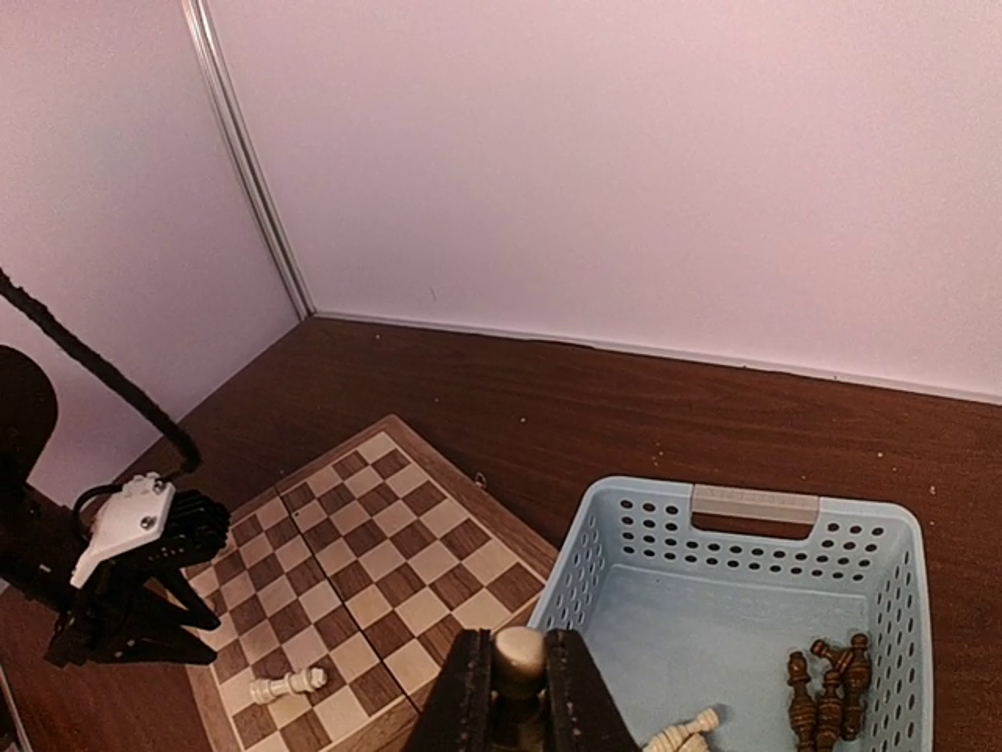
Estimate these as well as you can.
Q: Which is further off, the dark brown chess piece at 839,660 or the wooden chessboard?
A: The wooden chessboard.
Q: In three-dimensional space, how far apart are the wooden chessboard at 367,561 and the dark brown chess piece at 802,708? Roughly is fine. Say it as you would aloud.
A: Thirteen inches.
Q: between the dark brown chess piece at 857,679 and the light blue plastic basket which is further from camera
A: The light blue plastic basket.
